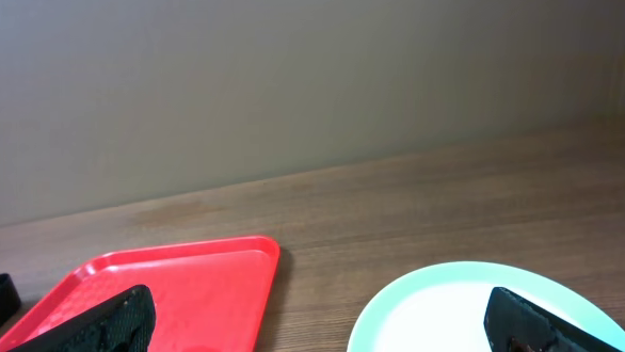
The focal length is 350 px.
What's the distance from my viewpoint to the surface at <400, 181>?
Around 53.5 centimetres.
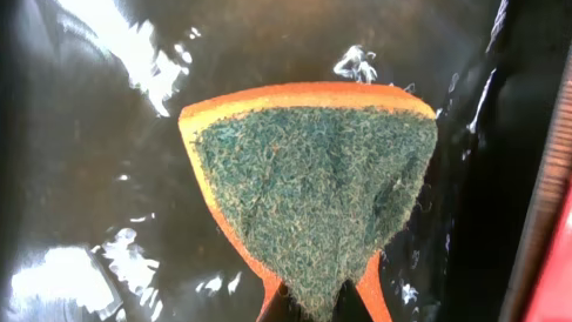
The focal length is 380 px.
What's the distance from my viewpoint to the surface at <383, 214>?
Around 9.2 centimetres.
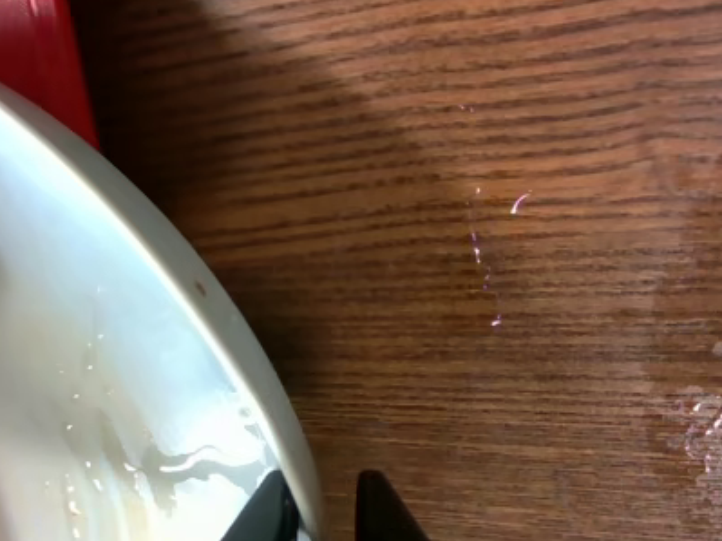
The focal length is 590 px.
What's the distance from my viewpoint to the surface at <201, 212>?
Around 10.7 centimetres.
